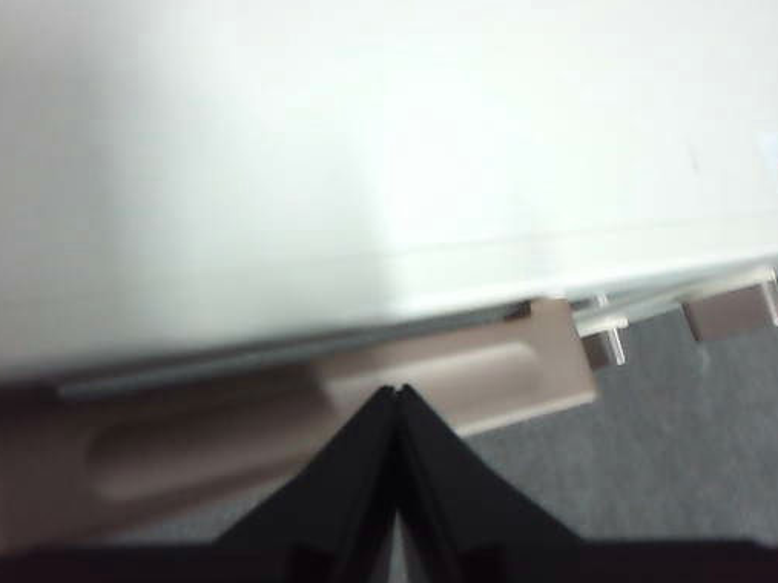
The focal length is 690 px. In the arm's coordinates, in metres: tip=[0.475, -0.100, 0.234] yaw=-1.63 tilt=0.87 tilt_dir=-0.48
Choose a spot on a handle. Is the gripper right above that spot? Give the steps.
Handle: at (293, 413)
Spot straight below the gripper: (187, 519)
Offset right in the image ≈ -0.013 m (measured in the arm's xy plane; from this camera angle, the point appears right of the landing spot)
Offset up in the image ≈ 0.007 m
Image right, in the arm's axes = (cos(yaw), sin(yaw)) = (cos(-1.63), sin(-1.63)) = (-0.059, -0.998)
Image up, in the arm's axes = (-sin(yaw), cos(yaw)) = (0.998, -0.059)
Move = offset right × image right + offset up × image up = -0.013 × (-0.059, -0.998) + 0.007 × (0.998, -0.059) = (0.008, 0.013) m
Goal = tip + move = (0.475, -0.100) + (0.008, 0.013) = (0.483, -0.087) m
Length of the move = √(0.008² + 0.013²) = 0.015 m
Lined up (within 0.02 m)? 0.015 < 0.02, so yes
